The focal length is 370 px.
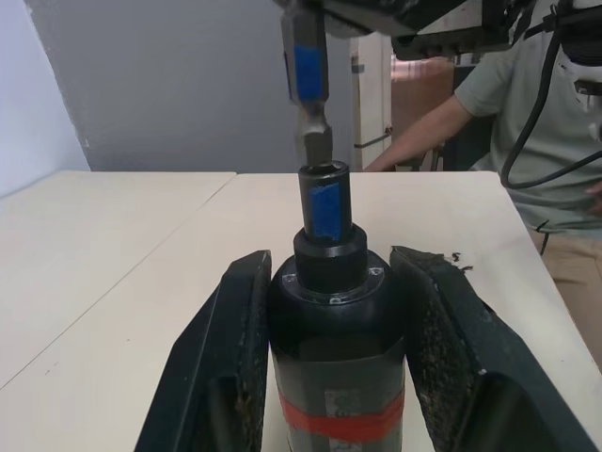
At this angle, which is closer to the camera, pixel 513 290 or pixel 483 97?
pixel 513 290

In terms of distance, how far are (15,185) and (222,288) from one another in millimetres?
756

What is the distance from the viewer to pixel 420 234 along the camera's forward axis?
1.238 feet

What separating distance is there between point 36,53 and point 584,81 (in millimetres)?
808

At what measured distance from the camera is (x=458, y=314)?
2.52 inches

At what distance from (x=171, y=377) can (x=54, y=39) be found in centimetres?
80.5

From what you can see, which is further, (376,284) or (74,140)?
(74,140)

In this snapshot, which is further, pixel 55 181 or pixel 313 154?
pixel 55 181

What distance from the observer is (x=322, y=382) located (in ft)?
0.26

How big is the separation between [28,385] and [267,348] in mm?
268

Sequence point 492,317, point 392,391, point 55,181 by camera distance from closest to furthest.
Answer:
1. point 492,317
2. point 392,391
3. point 55,181

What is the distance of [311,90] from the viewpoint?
0.07 meters

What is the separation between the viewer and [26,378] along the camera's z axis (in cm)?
26.5

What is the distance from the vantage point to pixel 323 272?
0.08 m

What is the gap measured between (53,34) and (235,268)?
786 mm

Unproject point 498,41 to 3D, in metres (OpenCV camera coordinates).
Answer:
(0.070, -0.066, 0.130)

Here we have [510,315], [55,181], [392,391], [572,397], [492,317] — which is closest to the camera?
[492,317]

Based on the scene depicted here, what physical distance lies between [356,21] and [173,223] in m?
0.42

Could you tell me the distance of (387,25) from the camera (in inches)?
2.92

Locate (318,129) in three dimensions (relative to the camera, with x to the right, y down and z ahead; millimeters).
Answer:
(3, -19, 73)

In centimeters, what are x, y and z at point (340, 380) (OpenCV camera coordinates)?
(0.8, 3.2, 7.8)

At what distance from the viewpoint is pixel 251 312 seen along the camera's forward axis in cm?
6.8

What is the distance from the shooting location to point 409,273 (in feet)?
0.27
